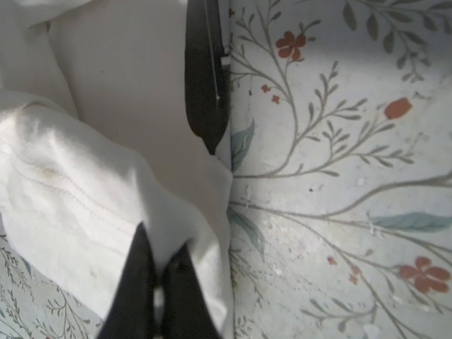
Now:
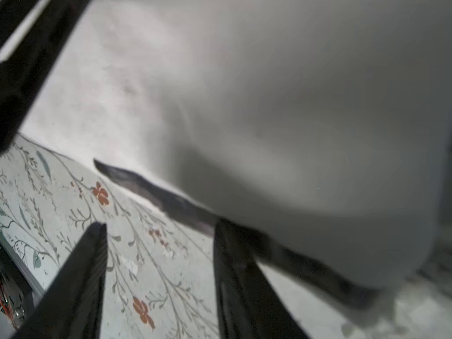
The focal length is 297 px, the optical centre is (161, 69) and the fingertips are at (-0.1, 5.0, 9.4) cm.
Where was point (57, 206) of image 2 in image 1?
[35, 297]
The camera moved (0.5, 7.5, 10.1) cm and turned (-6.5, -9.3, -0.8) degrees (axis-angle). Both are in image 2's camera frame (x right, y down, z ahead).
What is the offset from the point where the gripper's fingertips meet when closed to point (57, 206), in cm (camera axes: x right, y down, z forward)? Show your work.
Match in image 1: (35, 297)
Lens distortion: small
Without the rotation = (35, 297) rotated by (6.5, 9.3, 0.8) degrees = (93, 237)
Disparity in x = 93 - 57 = 36 px
Pixels from centre = 93 - 161 = -68 px
Depth = (focal length × move right - pixels from centre × move ahead) / disparity = (297 × 0.5 - (-68) × 10.1) / 36 = (148.5 - (-686.8)) / 36 = 835.3 / 36 = 23.2 cm
Right of the camera ≈ -8.1 cm
Down from the camera ≈ 10.0 cm
From the fingertips = (right, down, depth) - fingertips = (-8.1, 10.0, 23.2) - (-0.1, 5.0, 9.4) = (-8.0, 5.0, 13.8) cm
Would the fingertips close on that exact spot? no
